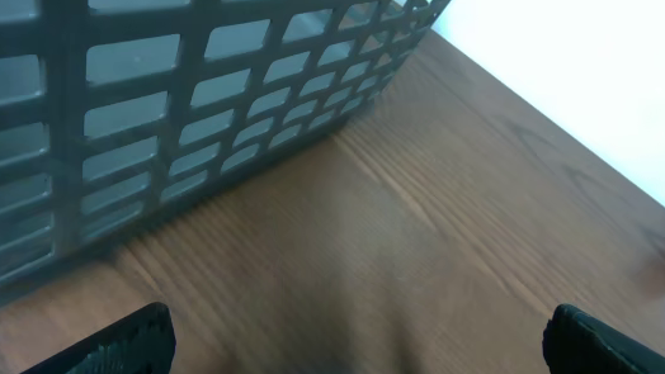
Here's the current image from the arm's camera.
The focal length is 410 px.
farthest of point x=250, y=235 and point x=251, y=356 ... point x=250, y=235
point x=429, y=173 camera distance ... 37.3 centimeters
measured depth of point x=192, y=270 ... 23.5 centimeters
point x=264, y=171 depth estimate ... 29.9 centimeters
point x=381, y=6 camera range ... 20.2 centimeters
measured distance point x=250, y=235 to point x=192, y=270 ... 4.2 centimeters
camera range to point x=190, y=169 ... 19.9 centimeters
